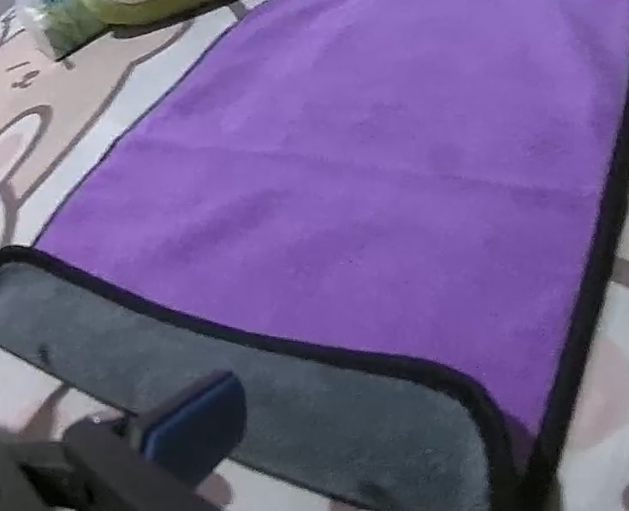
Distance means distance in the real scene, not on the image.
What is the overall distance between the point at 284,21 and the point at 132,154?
0.142 metres

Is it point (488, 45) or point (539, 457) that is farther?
point (488, 45)

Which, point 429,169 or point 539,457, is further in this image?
point 429,169

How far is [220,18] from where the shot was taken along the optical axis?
0.476 meters

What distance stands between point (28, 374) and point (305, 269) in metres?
0.147

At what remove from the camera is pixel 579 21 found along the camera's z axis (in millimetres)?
319

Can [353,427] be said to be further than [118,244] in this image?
No

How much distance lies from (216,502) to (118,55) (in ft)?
1.295

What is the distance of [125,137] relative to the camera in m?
0.382

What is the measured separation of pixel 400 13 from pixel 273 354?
0.251 metres

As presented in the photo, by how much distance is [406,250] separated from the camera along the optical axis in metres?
0.252

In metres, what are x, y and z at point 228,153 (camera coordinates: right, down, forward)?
(-0.046, -0.053, 0.333)

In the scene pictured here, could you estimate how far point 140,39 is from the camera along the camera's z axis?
499mm

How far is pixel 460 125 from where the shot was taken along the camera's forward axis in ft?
0.952

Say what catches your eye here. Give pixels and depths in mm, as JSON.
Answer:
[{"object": "towel", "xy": [383, 158], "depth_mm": 292}]

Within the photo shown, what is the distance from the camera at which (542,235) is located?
23.3 cm

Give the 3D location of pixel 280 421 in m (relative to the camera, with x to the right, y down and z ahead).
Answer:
(-0.013, 0.055, 0.207)

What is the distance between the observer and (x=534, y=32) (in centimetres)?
32.4
